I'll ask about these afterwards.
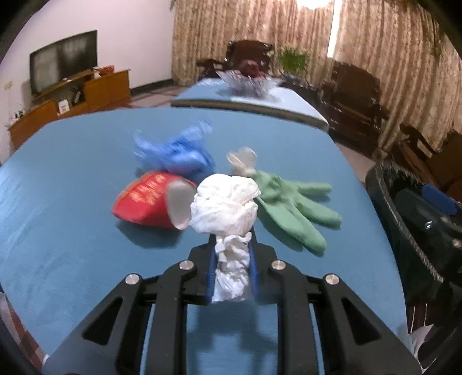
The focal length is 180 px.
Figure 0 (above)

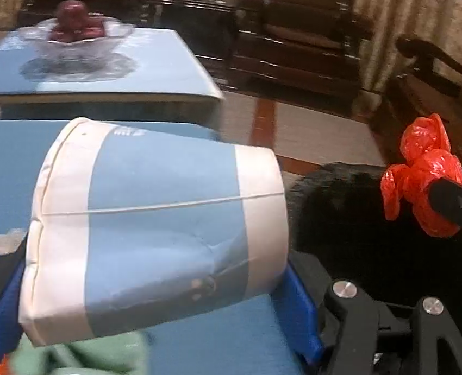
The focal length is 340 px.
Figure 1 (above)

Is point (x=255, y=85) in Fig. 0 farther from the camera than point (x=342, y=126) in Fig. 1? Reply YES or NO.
NO
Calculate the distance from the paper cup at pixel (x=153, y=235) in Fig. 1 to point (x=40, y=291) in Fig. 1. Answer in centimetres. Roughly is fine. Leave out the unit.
4
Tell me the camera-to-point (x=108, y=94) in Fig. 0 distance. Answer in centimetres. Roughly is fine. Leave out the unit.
190
